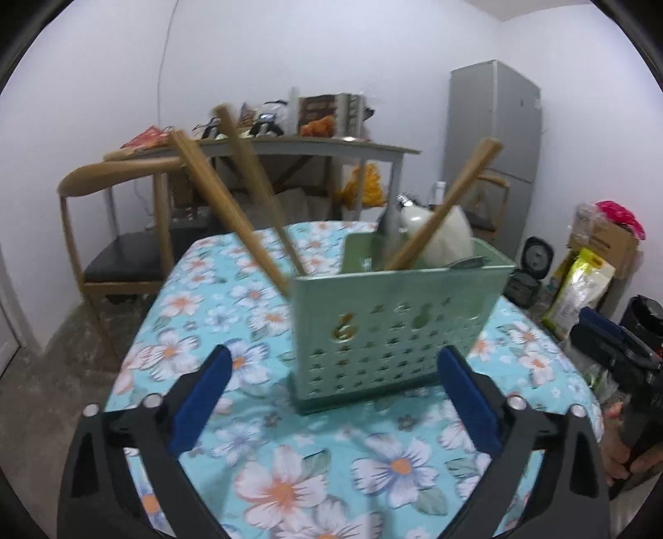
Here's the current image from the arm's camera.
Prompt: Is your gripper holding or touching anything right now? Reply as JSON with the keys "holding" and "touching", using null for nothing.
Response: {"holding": null, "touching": null}

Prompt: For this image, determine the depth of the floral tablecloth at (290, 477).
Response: The estimated depth of the floral tablecloth at (290, 477) from the camera is 14.4 centimeters.

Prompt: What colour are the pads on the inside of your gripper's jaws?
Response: Dark blue

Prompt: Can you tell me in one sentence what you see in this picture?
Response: Open gripper jaws face a pale green plastic basket with wooden sticks and other items in it, on a table with a flowery cloth, in a white-walled room with a chair, another table and a tall grey cabinet or fridge behind.

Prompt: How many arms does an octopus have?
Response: Eight arms

